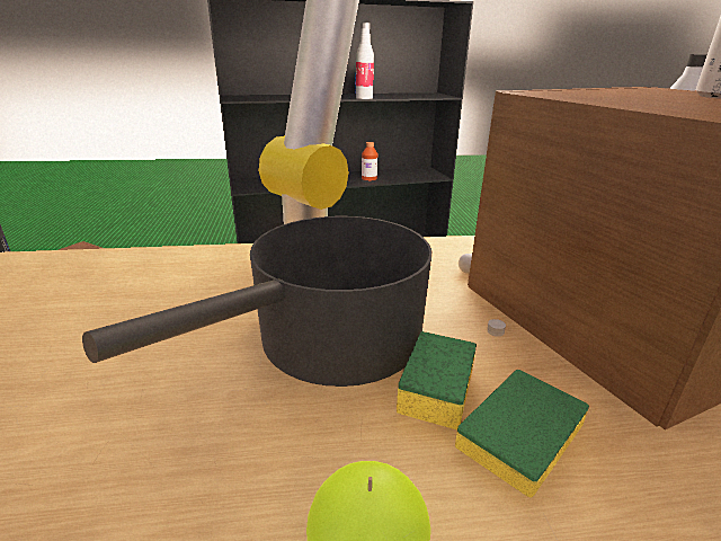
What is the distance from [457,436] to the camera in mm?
379

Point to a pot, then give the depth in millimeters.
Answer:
(310, 317), 418 millimeters

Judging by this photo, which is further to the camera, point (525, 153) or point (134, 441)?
point (525, 153)

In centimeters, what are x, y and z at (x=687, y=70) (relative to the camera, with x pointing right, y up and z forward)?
(46.9, 28.7, 63.0)

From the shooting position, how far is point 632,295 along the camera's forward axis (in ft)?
1.352

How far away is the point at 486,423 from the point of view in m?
0.381

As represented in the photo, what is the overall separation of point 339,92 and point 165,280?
37.3 centimetres

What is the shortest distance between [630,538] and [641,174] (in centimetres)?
29.0

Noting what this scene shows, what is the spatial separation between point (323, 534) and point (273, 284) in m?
0.216

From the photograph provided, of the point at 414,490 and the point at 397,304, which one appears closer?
the point at 414,490

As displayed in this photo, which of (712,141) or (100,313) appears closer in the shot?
(712,141)

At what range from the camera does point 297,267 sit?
0.582 m

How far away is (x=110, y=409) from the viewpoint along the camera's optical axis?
42.2 centimetres

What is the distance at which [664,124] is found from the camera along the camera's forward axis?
36.0 centimetres

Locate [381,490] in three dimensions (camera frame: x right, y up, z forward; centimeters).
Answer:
(1.3, -13.4, 26.8)

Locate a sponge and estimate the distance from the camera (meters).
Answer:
(436, 380), 0.411 meters

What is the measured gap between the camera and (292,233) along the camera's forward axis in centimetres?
55.9

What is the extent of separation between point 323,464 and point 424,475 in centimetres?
8.4

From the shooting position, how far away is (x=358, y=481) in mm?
274
